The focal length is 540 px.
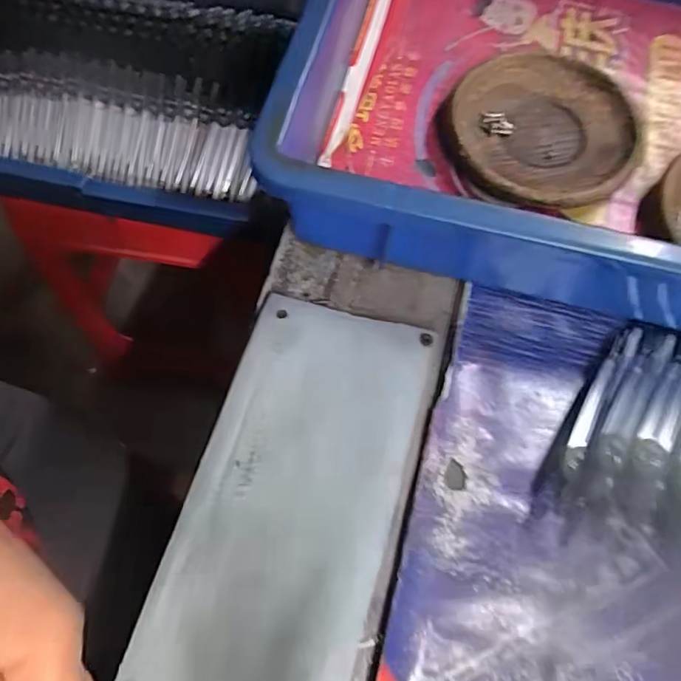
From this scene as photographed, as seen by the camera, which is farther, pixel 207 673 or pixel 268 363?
pixel 268 363

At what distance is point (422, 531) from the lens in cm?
25.7

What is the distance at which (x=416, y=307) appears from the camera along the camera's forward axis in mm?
301

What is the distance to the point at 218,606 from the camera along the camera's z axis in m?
0.236

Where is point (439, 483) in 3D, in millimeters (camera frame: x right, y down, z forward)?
(48, 70, 266)

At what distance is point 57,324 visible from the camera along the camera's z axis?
0.821 metres

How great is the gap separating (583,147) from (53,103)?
0.428 meters

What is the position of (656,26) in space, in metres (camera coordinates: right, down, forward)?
(0.221, -0.219, 0.379)

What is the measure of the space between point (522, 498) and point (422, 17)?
0.319m

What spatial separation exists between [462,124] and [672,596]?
274 millimetres

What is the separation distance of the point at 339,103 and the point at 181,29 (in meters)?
0.258

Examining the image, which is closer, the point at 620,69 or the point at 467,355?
the point at 467,355

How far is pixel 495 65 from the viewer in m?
0.346

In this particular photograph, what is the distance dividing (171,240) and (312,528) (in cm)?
37.5

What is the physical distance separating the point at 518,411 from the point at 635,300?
94mm

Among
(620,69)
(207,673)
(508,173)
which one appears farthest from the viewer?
(620,69)

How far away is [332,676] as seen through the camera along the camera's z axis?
0.231 m

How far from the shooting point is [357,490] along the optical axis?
0.258 meters

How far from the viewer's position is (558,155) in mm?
328

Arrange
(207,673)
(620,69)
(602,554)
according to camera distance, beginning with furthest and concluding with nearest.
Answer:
(620,69) → (602,554) → (207,673)

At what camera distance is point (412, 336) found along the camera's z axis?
288mm

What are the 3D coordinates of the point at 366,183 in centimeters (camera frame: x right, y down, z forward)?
(1.1, -6.8, 23.6)
